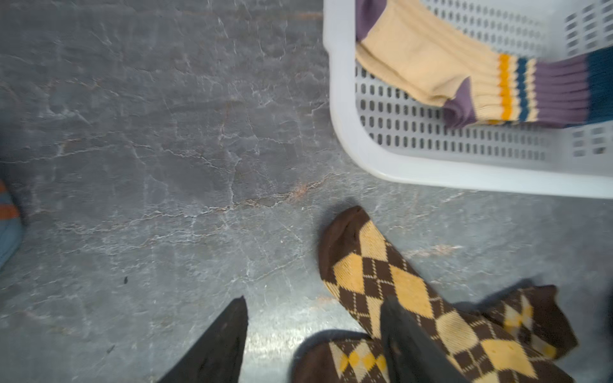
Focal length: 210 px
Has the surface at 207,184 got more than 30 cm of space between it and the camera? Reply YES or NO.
NO
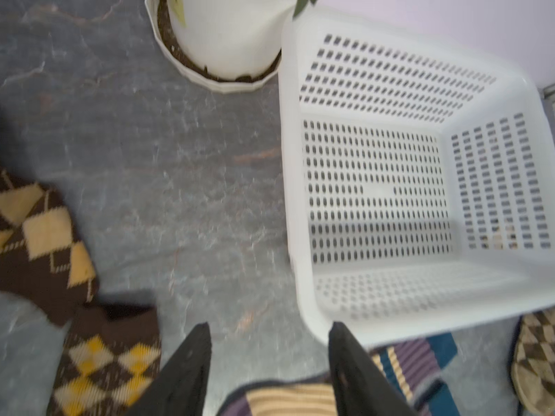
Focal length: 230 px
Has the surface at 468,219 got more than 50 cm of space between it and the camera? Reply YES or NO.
NO
